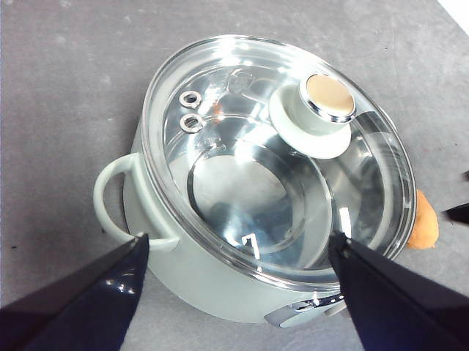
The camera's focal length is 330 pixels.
<question>Relative to the gripper, how far over to the left or right is the lid seen at (262, 204)?
(1) 2.6 cm to the left
(2) 2.6 cm to the right</question>
<answer>2</answer>
<question>Along the gripper's axis, how far is the lid seen at (262, 204) ahead of the jaws?
(1) 5.7 cm
(2) 9.1 cm
(3) 14.5 cm
(4) 23.1 cm</question>
<answer>4</answer>
